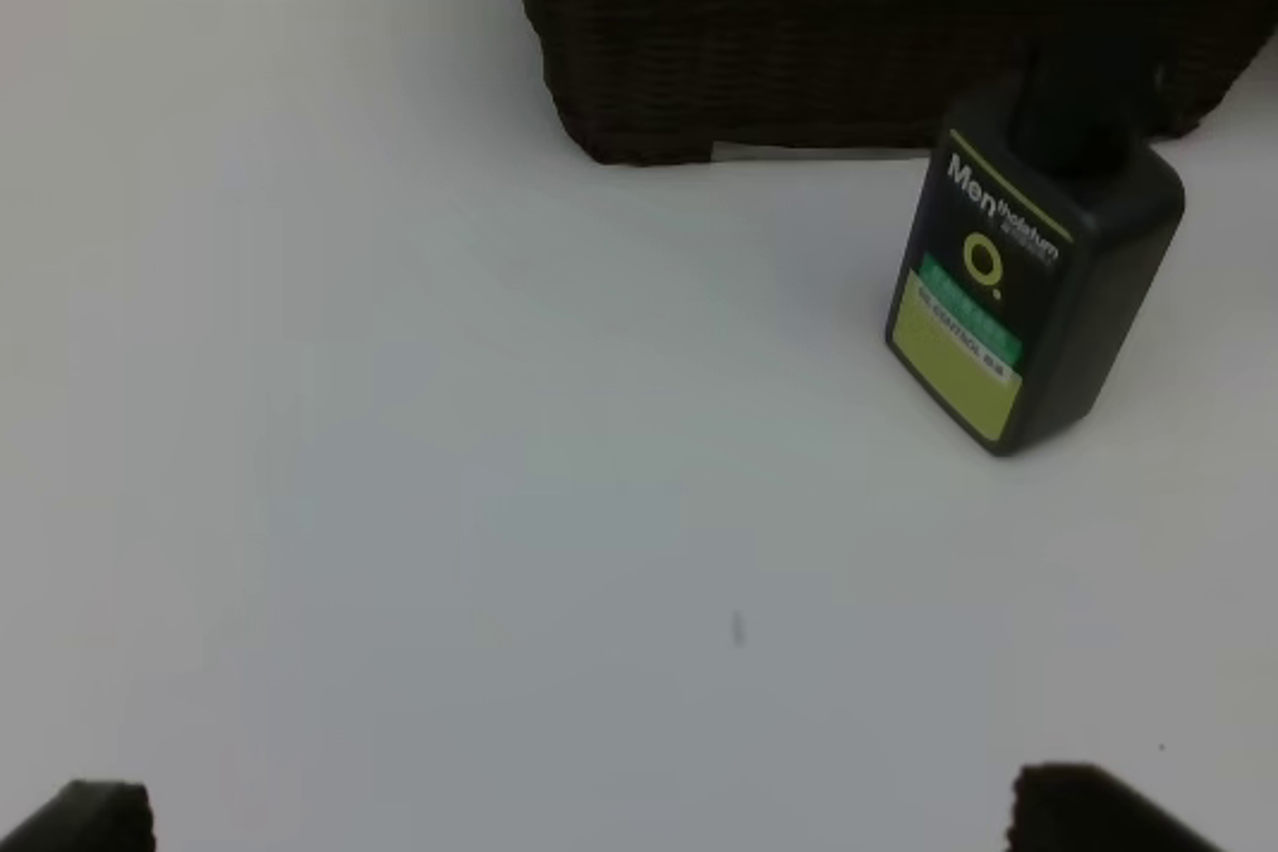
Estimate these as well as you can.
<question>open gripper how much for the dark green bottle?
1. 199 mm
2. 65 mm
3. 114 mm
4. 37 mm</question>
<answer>2</answer>
